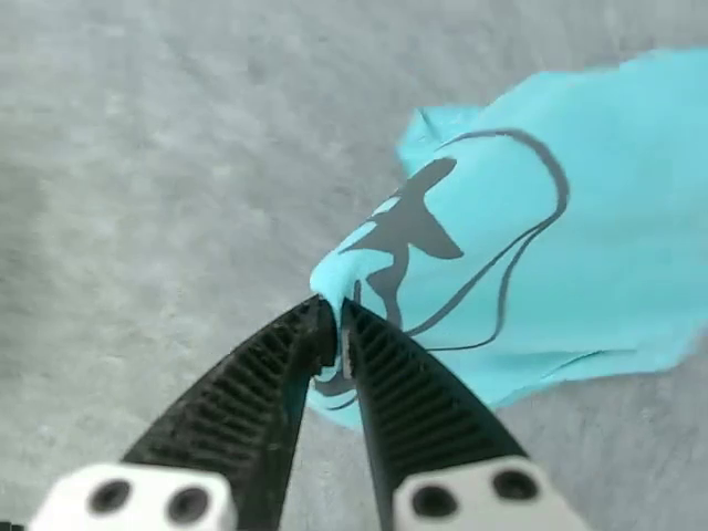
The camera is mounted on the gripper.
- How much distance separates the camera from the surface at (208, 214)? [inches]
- Approximately 10 in.
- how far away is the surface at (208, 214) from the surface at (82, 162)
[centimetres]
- Looks like 6 cm.
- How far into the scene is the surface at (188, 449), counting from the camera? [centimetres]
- Its depth is about 9 cm.
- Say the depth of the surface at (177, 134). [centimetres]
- Around 24 cm.
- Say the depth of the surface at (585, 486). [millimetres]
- Around 284 mm.
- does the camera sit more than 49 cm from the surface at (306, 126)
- No.
